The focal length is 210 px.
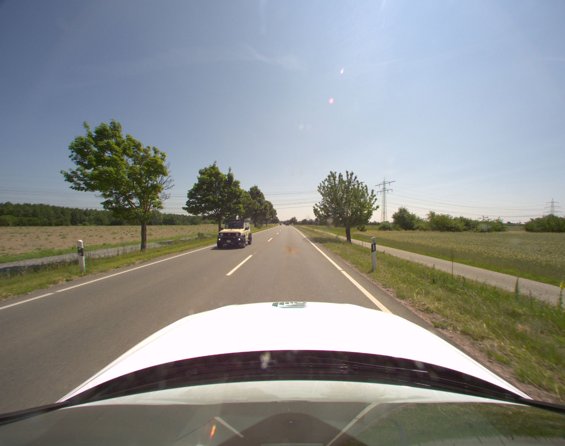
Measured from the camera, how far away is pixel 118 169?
11332mm

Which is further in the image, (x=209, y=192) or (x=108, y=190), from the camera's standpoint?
(x=209, y=192)

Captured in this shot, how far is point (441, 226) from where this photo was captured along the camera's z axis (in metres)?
45.6

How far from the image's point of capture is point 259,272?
6.59m

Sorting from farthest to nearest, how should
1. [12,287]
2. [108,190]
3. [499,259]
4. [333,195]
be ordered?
[333,195] → [108,190] → [499,259] → [12,287]

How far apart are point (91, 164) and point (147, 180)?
2.87m

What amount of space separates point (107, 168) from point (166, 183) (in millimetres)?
3646

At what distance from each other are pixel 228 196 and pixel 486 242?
2736 centimetres

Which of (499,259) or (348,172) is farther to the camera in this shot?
(348,172)

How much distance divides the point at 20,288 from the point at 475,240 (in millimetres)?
29433

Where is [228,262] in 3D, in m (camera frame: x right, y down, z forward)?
(-2.29, 1.58, 8.40)

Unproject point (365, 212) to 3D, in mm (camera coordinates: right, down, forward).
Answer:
(6784, -756, 18126)

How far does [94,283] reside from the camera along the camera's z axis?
5.61m

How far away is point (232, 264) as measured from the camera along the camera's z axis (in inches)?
308

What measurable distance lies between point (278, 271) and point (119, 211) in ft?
37.1

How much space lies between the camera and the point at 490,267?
11.9 m

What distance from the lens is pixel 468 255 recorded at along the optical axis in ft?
48.4

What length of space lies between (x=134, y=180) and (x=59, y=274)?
7255 mm

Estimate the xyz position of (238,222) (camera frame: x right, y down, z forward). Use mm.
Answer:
(-3597, 22, 15777)

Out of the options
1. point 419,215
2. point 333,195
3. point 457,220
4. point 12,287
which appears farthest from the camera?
point 419,215

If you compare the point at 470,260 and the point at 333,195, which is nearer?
the point at 470,260

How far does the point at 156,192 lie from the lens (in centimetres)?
1256

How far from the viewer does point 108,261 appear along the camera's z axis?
9005 mm
